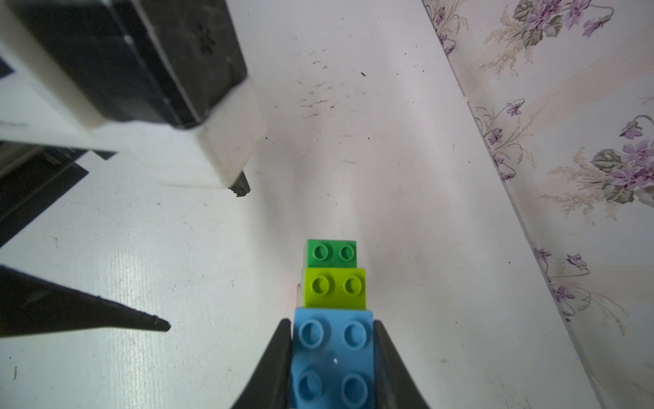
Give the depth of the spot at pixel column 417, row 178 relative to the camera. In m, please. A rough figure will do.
The camera is 0.32 m from the spot at pixel column 417, row 178.

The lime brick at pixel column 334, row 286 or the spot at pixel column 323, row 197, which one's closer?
The closer one is the lime brick at pixel column 334, row 286.

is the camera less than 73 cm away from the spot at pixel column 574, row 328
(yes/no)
yes

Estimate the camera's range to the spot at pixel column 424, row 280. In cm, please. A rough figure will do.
It's about 29 cm away.

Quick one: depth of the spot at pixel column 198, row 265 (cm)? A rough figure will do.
25 cm or so.

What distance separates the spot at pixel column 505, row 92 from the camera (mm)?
I'd say 352 mm.

